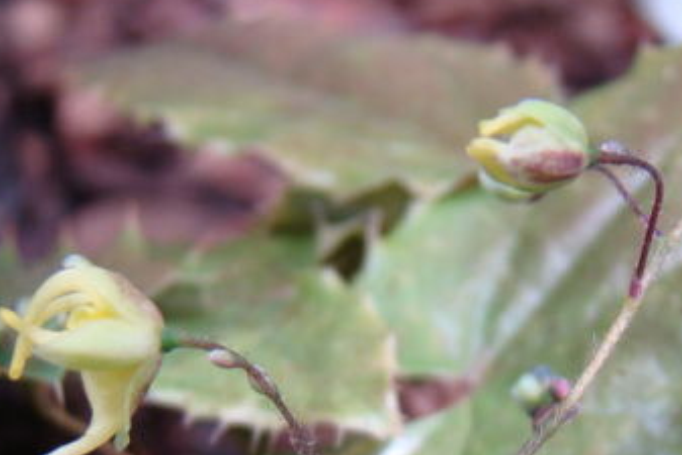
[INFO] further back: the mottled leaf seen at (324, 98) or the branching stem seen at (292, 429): the mottled leaf
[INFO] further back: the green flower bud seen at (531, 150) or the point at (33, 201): the point at (33, 201)
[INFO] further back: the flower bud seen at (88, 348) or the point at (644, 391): the point at (644, 391)
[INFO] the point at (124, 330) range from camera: 11.0 cm
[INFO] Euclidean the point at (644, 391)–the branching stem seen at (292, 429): 4.0 cm
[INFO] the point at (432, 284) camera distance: 16.5 cm
